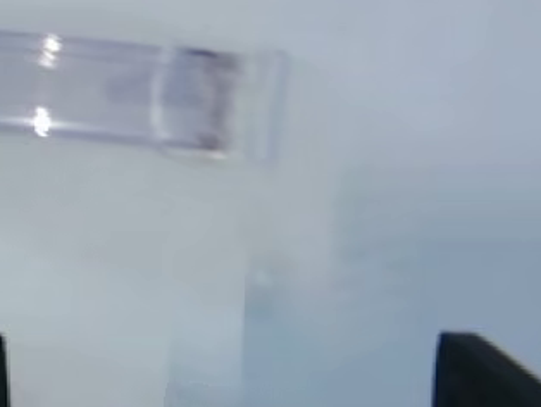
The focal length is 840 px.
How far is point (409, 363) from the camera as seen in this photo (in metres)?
0.268

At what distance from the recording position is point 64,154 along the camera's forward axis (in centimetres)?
26.9

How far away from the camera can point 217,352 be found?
0.266 m

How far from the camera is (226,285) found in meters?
0.268

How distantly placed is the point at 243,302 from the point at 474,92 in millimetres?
100

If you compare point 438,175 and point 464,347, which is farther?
point 438,175

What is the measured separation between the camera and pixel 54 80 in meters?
0.270

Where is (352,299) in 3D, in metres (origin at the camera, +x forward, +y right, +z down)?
(0.269, 0.026, 0.030)

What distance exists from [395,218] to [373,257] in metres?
0.015

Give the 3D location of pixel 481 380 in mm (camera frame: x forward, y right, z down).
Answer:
(103, 25, 21)

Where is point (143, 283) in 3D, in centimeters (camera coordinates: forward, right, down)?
(26.7, -4.1, 2.6)

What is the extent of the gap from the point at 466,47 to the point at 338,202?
0.064 metres

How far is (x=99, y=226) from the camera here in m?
0.267

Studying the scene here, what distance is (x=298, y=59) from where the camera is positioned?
10.76 inches

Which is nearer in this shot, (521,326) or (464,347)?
(464,347)

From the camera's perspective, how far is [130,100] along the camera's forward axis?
0.888ft

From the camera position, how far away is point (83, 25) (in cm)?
27.2

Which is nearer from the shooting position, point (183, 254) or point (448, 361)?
point (448, 361)

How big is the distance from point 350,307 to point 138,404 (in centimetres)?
7.4

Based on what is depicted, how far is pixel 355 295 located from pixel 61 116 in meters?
0.111

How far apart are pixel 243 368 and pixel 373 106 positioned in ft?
0.307
